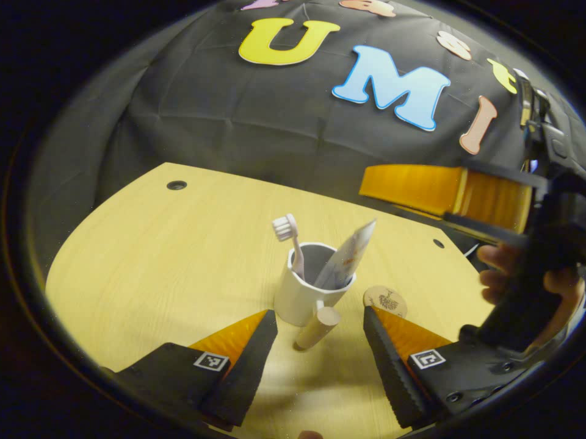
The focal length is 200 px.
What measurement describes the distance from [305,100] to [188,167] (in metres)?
0.477

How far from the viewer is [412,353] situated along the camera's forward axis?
62mm

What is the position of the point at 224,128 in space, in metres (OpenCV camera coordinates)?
(-0.238, -0.345, 0.568)

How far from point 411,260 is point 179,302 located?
54.4 cm

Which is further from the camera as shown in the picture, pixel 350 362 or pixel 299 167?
pixel 299 167

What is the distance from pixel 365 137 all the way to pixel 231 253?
561 mm

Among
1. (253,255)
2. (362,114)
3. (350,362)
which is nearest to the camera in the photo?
(350,362)

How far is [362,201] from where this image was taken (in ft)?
2.313

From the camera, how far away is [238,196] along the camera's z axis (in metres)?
0.526

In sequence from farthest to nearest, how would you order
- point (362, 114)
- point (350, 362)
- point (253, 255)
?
point (362, 114) > point (253, 255) > point (350, 362)

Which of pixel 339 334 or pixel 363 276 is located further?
pixel 363 276

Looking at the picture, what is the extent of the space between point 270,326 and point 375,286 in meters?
0.294

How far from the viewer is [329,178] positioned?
2.166 feet

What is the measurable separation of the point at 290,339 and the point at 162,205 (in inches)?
16.35

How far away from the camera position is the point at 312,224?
1.641 ft

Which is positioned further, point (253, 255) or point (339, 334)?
point (253, 255)

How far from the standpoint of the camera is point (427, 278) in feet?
1.322

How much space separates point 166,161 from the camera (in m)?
0.627

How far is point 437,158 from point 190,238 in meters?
0.818

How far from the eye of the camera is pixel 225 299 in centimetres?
24.7

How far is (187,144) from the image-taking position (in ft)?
1.938

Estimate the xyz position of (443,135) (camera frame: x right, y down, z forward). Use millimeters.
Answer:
(533, -363, 490)

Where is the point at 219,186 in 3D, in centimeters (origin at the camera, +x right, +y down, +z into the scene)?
(-22.0, -11.0, 54.6)
